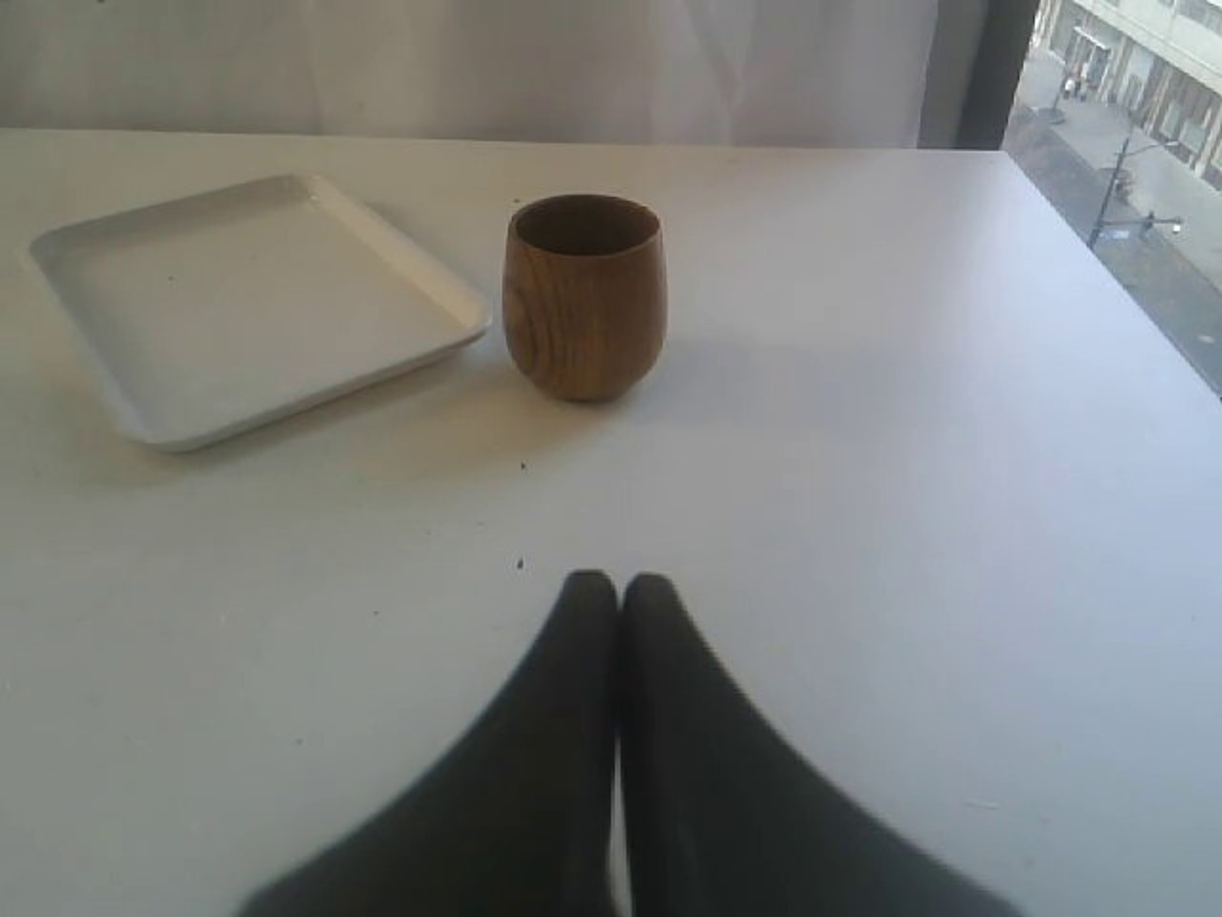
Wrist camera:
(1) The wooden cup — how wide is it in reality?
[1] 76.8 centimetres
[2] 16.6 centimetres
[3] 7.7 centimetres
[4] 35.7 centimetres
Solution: [3]
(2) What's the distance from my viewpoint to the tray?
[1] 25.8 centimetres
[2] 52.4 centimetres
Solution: [2]
